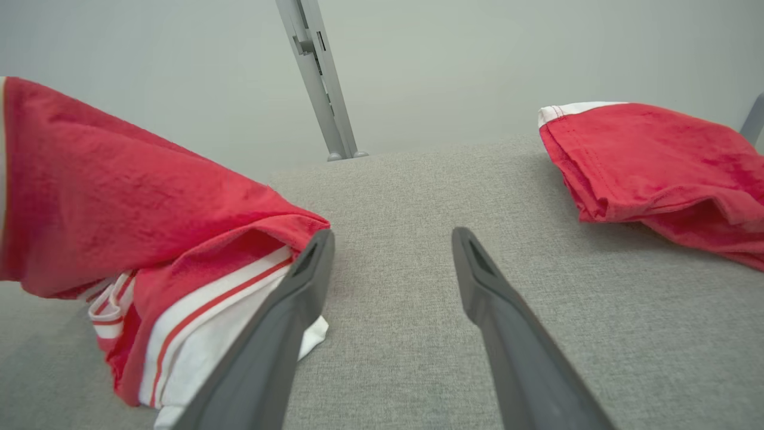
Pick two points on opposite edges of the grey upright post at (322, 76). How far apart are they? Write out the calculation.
True size ≈ 7.7 cm
Endpoints: (304, 83), (337, 72)
Size in pixels = √((337 − 304)² + (83 − 72)²) = 35 px
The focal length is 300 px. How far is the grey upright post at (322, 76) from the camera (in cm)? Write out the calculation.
Distance = focal length × true size ÷ size in pixels = 300 × 7.7 ÷ 35 = 66.0 cm
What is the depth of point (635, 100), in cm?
60.0
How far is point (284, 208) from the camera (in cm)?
19.7
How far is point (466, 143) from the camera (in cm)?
39.3
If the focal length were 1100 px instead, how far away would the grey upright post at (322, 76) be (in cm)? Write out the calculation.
Distance = focal length × true size ÷ size in pixels = 1100 × 7.7 ÷ 35 = 242.0 cm
